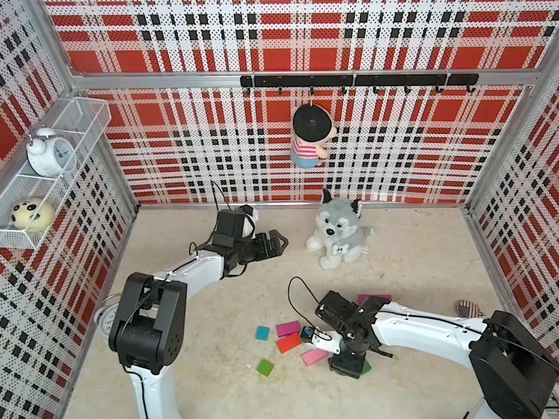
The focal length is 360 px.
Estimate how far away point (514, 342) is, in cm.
50.2
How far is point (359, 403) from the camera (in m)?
0.83
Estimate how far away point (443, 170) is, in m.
1.18
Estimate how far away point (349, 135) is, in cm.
109.2
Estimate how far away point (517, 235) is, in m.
1.05
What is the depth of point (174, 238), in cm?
115.5
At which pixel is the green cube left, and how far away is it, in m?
(266, 368), 0.884 m
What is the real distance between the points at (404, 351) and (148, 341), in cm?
64.8
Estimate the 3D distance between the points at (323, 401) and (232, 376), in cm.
22.7
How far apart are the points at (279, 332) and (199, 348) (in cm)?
21.0
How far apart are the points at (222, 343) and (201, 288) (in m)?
0.31
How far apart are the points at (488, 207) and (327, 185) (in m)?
0.54
